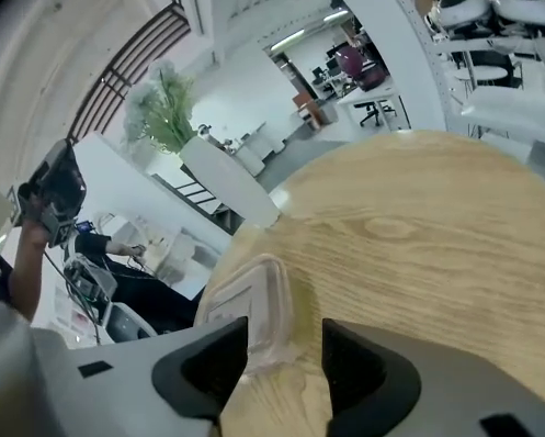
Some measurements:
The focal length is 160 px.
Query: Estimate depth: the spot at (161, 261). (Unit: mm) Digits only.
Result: 1129
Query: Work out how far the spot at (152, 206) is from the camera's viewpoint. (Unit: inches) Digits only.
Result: 53.2
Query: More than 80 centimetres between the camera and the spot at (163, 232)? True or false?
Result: True
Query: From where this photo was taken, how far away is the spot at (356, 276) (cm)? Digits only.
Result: 13.8
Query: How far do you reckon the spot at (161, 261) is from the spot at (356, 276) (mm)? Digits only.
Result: 1388
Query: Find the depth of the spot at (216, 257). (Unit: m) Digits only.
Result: 1.627
